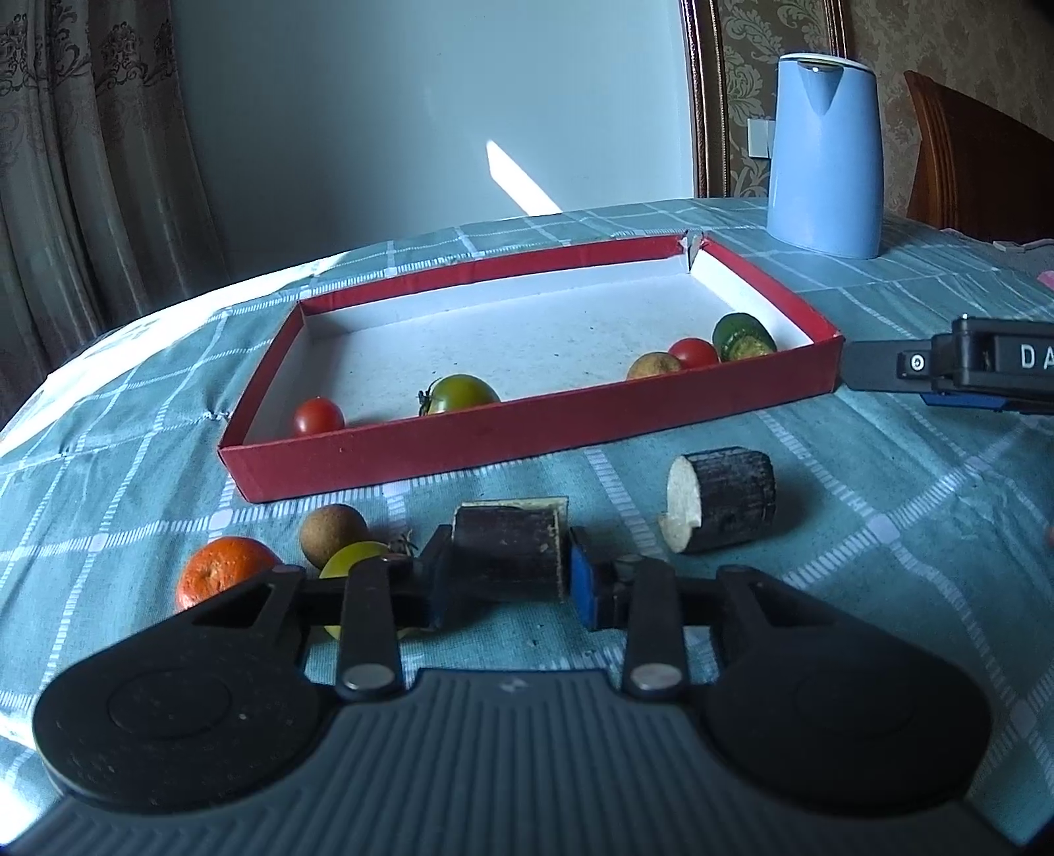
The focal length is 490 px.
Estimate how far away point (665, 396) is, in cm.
20.6
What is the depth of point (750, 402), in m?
0.219
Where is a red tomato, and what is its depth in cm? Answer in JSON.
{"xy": [316, 417], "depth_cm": 22.4}
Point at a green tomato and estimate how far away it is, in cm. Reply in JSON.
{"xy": [459, 390], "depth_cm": 20.7}
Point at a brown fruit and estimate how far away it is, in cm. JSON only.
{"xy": [331, 527], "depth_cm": 16.4}
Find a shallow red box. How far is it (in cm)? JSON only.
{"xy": [554, 328], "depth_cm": 31.6}
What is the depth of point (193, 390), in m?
0.309
